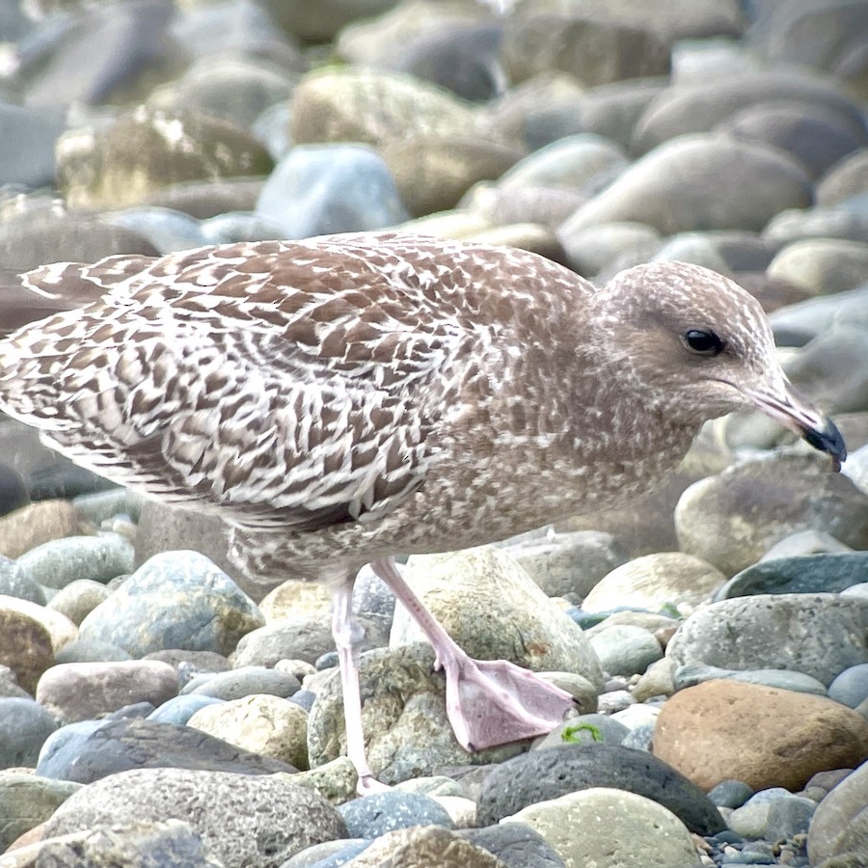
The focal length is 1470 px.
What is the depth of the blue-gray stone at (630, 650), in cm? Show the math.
Endpoints: (592, 648), (662, 648)
Actual size ≈ 28.2 cm
Apparent size = 662 − 592 = 70 px
Depth = focal length × actual size ÷ apparent size = 1470 × 28.2 ÷ 70 = 592.2 cm
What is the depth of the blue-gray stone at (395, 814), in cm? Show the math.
Endpoints: (343, 820), (443, 806)
Actual size ≈ 30.1 cm
Apparent size = √((443 − 343)² + (820 − 806)²) = 101 px
Depth = focal length × actual size ÷ apparent size = 1470 × 30.1 ÷ 101 = 438.1 cm
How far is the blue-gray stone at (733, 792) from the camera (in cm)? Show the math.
Endpoints: (707, 794), (753, 794)
Actual size ≈ 14.6 cm
Apparent size = 753 − 707 = 46 px
Depth = focal length × actual size ÷ apparent size = 1470 × 14.6 ÷ 46 = 466.6 cm
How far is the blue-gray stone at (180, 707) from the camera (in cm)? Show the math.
Endpoints: (147, 717), (222, 700)
Actual size ≈ 28.8 cm
Apparent size = √((222 − 147)² + (717 − 700)²) = 77 px
Depth = focal length × actual size ÷ apparent size = 1470 × 28.8 ÷ 77 = 549.8 cm
